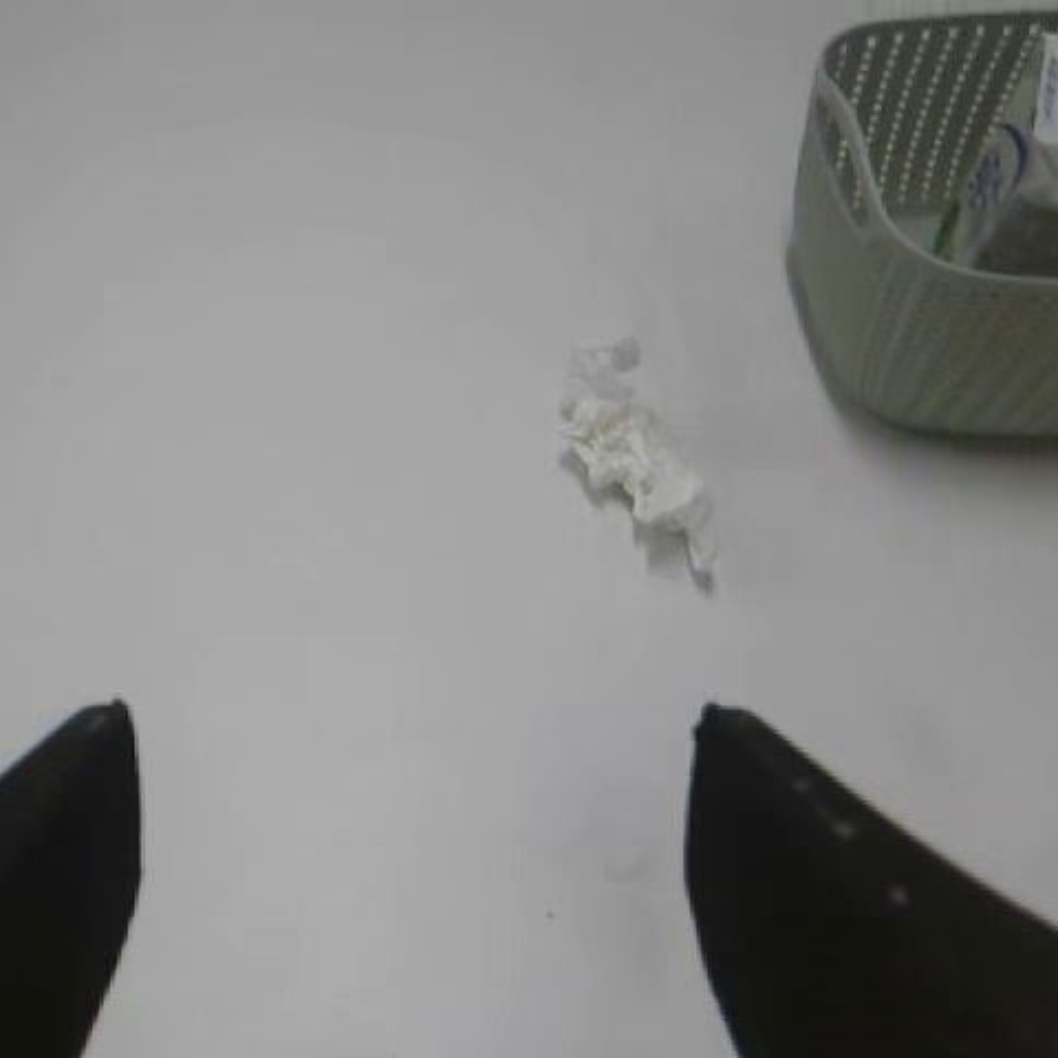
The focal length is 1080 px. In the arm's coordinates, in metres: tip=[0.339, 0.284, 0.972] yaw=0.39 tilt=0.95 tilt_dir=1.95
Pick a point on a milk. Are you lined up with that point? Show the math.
Milk: pixel (1030, 166)
Spot straight below the gripper: below the image
Gap right in the image ≈ 0.217 m
Gap up in the image ≈ 0.267 m
Image right, in the arm's axes = (cos(yaw), sin(yaw)) = (cos(0.39), sin(0.39)) = (0.925, 0.380)
Image up, in the arm's axes = (-sin(yaw), cos(yaw)) = (-0.380, 0.925)
Move = gap right · image right + gap up · image up = 0.217 · (0.925, 0.380) + 0.267 · (-0.380, 0.925) = (0.099, 0.329) m
Target = tip + move = (0.339, 0.284) + (0.099, 0.329) = (0.438, 0.613) m
Length of the move = √(0.099² + 0.329²) = 0.344 m
Lined up (within 0.02 m)? 0.344 ≥ 0.02, so no
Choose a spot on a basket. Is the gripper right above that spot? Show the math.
Basket: pixel (915, 331)
Spot straight below the gripper: below the image
Gap right in the image ≈ 0.178 m
Gap up in the image ≈ 0.219 m
Image right, in the arm's axes = (cos(yaw), sin(yaw)) = (cos(0.39), sin(0.39)) = (0.925, 0.380)
Image up, in the arm's axes = (-sin(yaw), cos(yaw)) = (-0.380, 0.925)
Move = gap right · image right + gap up · image up = 0.178 · (0.925, 0.380) + 0.219 · (-0.380, 0.925) = (0.081, 0.270) m
Target = tip + move = (0.339, 0.284) + (0.081, 0.270) = (0.420, 0.554) m
Length of the move = √(0.081² + 0.270²) = 0.282 m
Lined up (within 0.02 m)? 0.282 ≥ 0.02, so no
